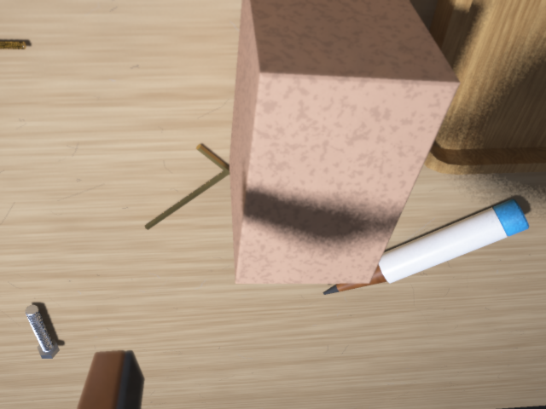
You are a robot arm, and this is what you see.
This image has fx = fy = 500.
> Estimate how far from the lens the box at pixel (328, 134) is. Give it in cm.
14.6cm
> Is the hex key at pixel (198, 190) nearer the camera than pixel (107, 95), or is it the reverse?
pixel (107, 95)
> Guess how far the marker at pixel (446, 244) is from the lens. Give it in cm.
28.9cm
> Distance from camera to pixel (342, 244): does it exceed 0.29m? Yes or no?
no
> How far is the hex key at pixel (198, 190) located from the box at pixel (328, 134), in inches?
4.9in
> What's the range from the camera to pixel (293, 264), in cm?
19.1cm
